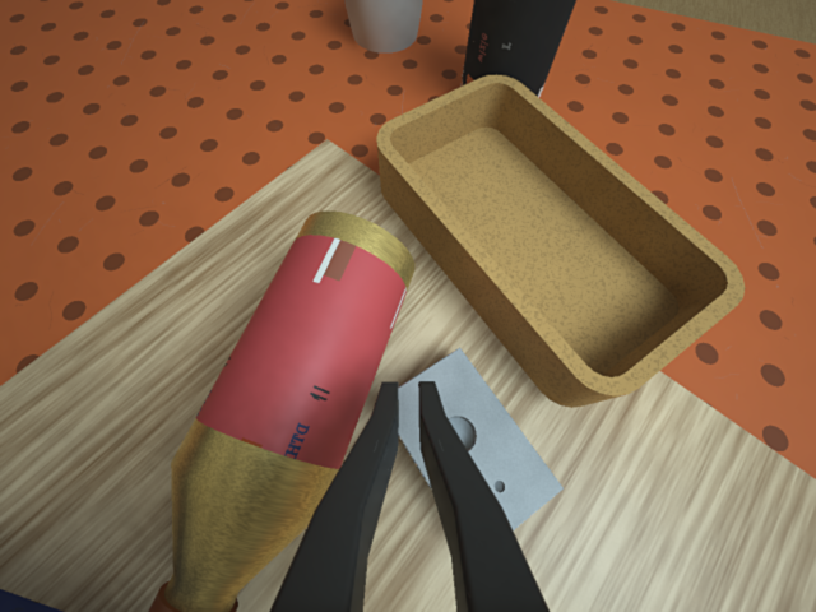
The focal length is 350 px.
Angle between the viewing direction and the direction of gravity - 23°
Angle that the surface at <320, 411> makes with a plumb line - 49°
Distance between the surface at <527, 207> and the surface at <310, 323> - 0.174 metres
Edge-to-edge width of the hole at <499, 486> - 0.005 metres
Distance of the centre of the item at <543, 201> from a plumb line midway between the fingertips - 0.139 metres
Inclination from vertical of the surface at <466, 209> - 90°
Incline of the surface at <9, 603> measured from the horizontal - 90°
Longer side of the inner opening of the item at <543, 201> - 0.189 metres
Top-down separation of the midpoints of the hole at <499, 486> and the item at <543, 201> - 0.151 metres
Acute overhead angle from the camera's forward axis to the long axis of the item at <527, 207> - 36°
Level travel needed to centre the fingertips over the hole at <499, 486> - 0.054 metres
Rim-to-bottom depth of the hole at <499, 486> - 0.003 metres
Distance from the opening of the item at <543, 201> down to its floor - 0.035 metres
